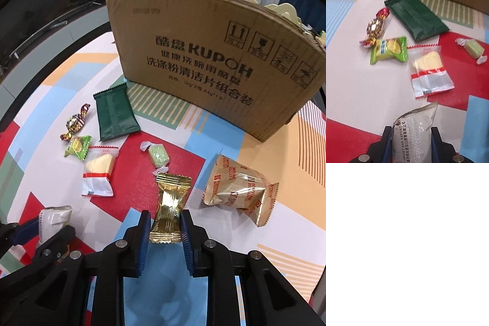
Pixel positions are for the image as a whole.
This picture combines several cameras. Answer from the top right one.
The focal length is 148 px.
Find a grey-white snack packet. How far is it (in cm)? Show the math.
Position in the image: (414, 139)
Edges: (392, 135), (431, 138)
Apparent size = sqrt((431 - 392)^2 + (138 - 135)^2) = 39 px
Real size: about 2.8 cm
Depth = focal length * real size / apparent size = 148 * 2.8 / 39 = 10.6 cm
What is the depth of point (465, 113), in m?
0.157
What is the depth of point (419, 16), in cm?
18.1
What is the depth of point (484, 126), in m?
0.153
